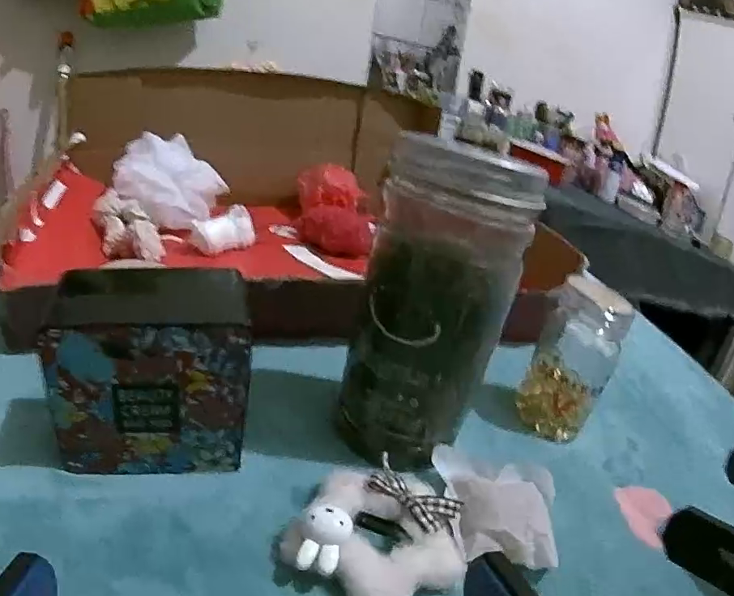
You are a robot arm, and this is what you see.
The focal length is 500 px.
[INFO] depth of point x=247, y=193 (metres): 0.476
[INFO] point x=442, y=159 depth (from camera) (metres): 0.154
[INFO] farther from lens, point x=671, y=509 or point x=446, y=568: point x=671, y=509
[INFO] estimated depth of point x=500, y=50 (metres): 1.450
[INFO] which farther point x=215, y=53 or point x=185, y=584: point x=215, y=53
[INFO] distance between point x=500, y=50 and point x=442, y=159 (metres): 1.573
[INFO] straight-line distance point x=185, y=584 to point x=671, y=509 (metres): 0.241
